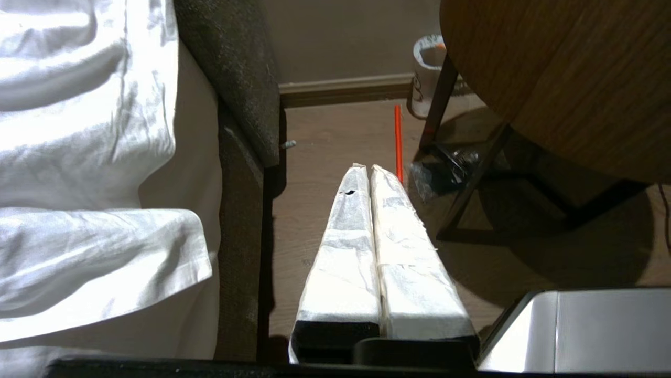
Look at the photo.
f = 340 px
[request] Checking: how far is the orange straw @ (398, 142) from my camera right now? (Unit: cm)
[reply] 87.9 centimeters.
[request] What's the z-distance of the surface at (490, 259) from the camera? (Unit: cm)
[reply] 71.1 centimeters.
[request] depth from camera for the surface at (444, 161)
(Unit: cm)
[reply] 82.3 centimeters.
[request] From the viewpoint of this shot, is the surface at (582, 254) under 30 centimeters away?
[reply] No.
